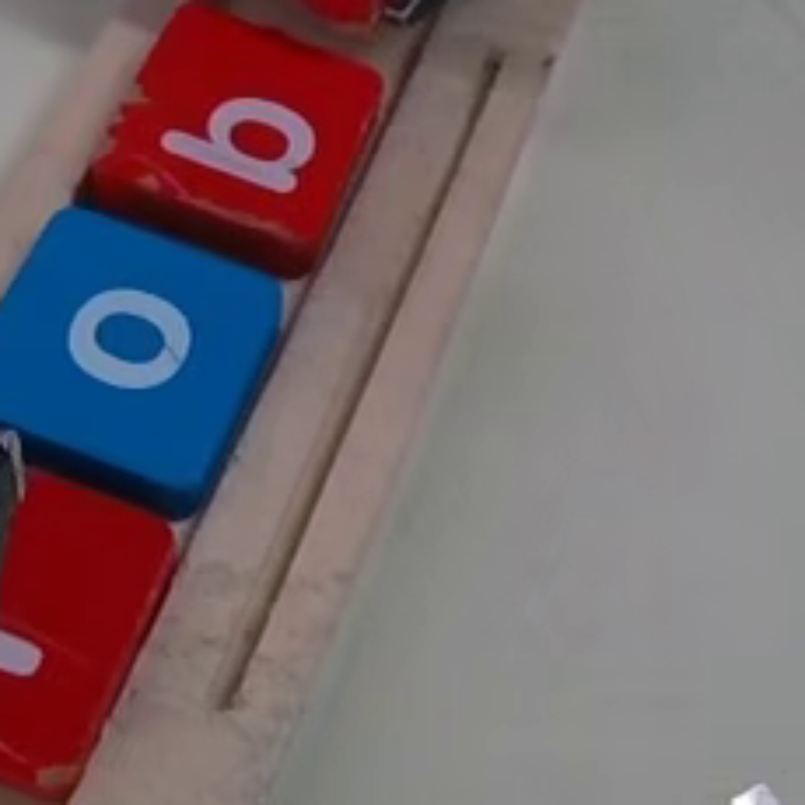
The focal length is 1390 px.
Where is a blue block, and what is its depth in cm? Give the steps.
Position in the image: (124, 358)
Endpoints: (1, 301), (248, 409)
Apparent span = sqrt((248 - 1)**2 + (409 - 301)**2) = 270 px
Physical span ~ 3.2 cm
Depth = focal length * physical span / apparent span = 1390 * 3.2 / 270 = 16.5 cm
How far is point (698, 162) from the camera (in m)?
0.203
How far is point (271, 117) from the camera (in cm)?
18.2
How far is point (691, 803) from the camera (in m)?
0.155
